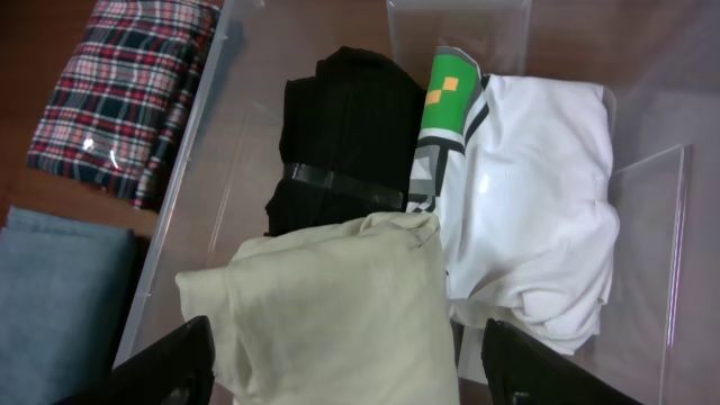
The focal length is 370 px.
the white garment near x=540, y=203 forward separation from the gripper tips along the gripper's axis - 13.8 cm
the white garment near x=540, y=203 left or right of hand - Right
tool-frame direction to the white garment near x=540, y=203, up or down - Down
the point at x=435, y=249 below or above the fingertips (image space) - Above
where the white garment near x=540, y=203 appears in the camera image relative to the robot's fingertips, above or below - Above
